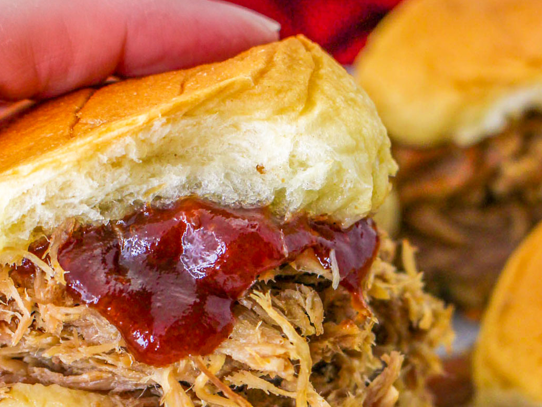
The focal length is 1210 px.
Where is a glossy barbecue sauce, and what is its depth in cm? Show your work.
Location: (197, 269)
Opposite edges: (72, 289), (375, 238)
Size in pixels = √((375 - 72)² + (289 - 238)²) = 307 px
Actual size ≈ 4.3 cm
Depth = focal length × actual size / size in pixels = 1210 × 4.3 / 307 = 16.9 cm
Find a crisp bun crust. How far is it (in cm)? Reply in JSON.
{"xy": [180, 150], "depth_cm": 17.0}
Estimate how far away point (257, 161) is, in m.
0.169
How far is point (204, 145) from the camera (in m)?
0.169
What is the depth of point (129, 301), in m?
0.171
